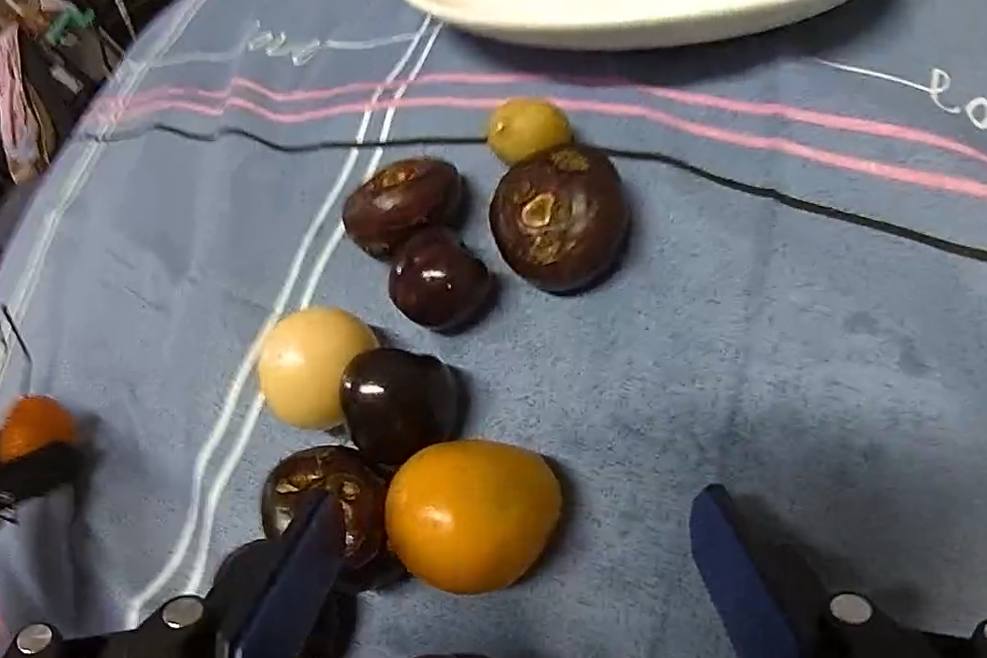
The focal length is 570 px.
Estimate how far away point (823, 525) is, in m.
0.119
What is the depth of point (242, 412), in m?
0.193
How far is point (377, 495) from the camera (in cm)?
14.1
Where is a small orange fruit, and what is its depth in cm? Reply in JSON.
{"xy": [473, 516], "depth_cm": 12.0}
